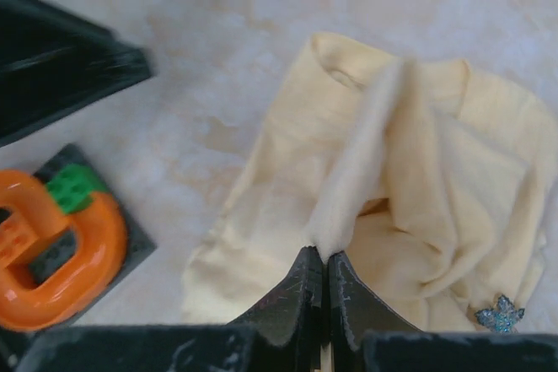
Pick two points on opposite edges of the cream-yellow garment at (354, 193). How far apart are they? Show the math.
True size ≈ 23.3 cm
Edges: (241, 174), (539, 225)
Size in pixels = √((539 − 241)² + (225 − 174)²) = 302 px
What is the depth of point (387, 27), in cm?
32.2
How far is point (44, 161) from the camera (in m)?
0.336
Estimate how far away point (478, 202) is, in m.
0.253
